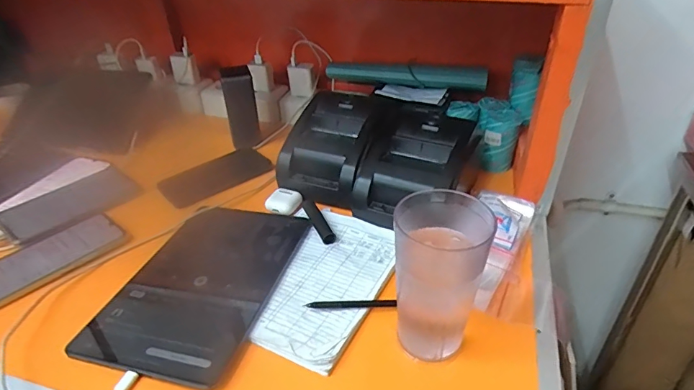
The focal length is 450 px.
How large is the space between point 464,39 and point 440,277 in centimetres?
61.1

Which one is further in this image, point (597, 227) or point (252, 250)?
point (597, 227)

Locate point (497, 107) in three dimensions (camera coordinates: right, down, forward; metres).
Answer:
(0.239, -0.138, 0.707)

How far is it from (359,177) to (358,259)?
0.109 metres

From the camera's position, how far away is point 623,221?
89.9 centimetres

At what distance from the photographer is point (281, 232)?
22.74 inches

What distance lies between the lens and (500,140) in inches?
26.39

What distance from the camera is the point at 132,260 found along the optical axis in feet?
1.873

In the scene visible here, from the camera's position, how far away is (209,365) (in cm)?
41.1

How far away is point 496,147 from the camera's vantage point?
2.216 ft

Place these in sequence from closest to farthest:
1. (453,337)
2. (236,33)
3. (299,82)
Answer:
(453,337) → (299,82) → (236,33)

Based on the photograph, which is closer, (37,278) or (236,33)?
(37,278)

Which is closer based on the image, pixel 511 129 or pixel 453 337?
pixel 453 337

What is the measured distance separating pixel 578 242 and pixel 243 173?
71.6cm

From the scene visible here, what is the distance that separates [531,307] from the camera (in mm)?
477

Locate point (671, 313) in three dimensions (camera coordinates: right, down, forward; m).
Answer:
(0.602, 0.220, 0.829)

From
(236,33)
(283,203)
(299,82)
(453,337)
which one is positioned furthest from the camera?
(236,33)

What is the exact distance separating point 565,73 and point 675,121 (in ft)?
1.449

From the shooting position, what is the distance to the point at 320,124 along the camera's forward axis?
26.57 inches

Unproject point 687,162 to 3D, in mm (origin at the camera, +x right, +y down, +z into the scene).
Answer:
(563, -54, 739)

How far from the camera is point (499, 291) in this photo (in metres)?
0.489

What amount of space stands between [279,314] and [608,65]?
27.08 inches

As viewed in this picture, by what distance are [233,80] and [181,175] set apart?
178 mm
